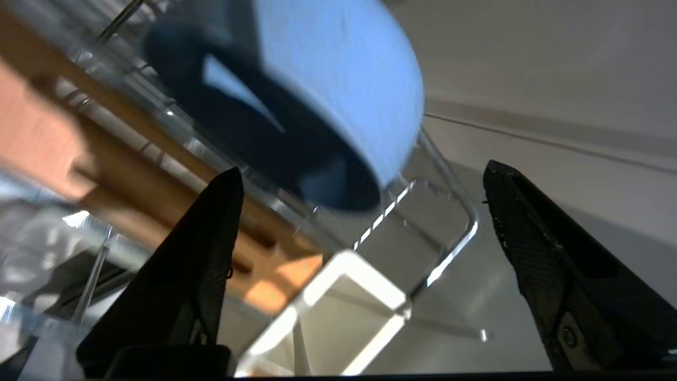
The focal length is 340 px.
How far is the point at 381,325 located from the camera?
0.210 m

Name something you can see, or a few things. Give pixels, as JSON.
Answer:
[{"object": "wire rack", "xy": [460, 237]}, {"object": "light-blue bowl", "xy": [343, 80]}, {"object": "wooden strip", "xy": [106, 159]}]
